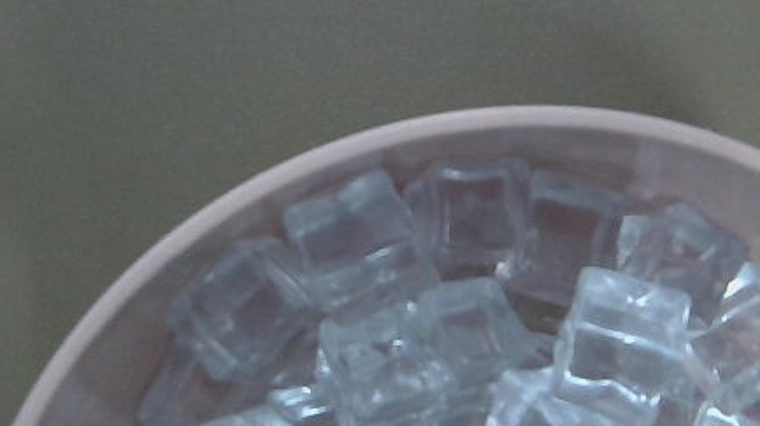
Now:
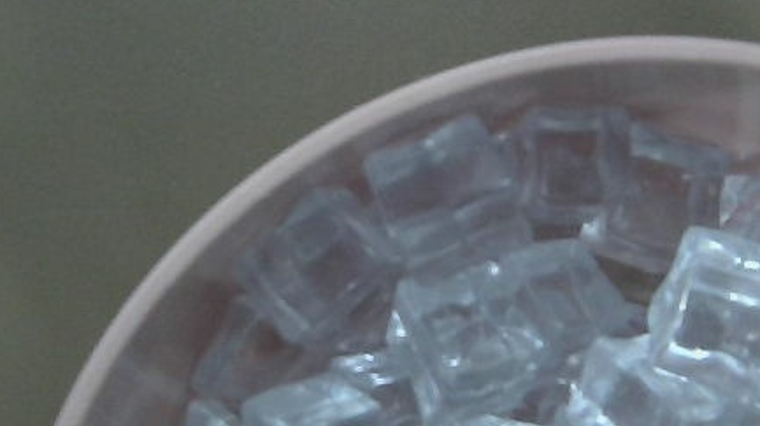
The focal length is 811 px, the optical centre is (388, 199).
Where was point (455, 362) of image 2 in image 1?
[372, 395]
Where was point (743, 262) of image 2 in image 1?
[632, 299]
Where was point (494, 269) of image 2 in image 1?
[411, 308]
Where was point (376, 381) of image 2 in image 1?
[306, 412]
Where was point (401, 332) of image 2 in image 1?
[325, 368]
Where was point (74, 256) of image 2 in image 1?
[36, 296]
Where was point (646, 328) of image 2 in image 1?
[552, 360]
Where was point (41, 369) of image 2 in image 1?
[6, 401]
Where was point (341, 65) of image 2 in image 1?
[284, 114]
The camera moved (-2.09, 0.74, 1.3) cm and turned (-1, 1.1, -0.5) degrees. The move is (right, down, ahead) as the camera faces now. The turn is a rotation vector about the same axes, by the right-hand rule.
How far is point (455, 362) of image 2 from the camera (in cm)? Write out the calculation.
Match in image 1: (372, 395)
Lens distortion: small
Corrected for the turn = (372, 395) rotated by (1, -1.1, 0.5) degrees = (355, 380)
Parallax in x = 355 - 455 = -100 px
Pixels from centre = 355 - 388 = -33 px
Depth = (focal length · move right - pixels from centre · move ahead) / parallax = (811 · (-2.09) - (-33) · 1.3) / (-100) = (-1694.99 - (-42.9)) / (-100) = -1652.09 / (-100) = 16.5 cm
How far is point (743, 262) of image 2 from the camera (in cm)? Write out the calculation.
Match in image 1: (632, 299)
Lens distortion: small
Corrected for the turn = (632, 299) rotated by (1, -1.1, 0.5) degrees = (614, 286)
Parallax in x = 614 - 743 = -129 px
Pixels from centre = 614 - 388 = 226 px
Depth = (focal length · move right - pixels from centre · move ahead) / parallax = (811 · (-2.09) - 226 · 1.3) / (-129) = (-1694.99 - 293.8) / (-129) = -1988.79 / (-129) = 15.4 cm
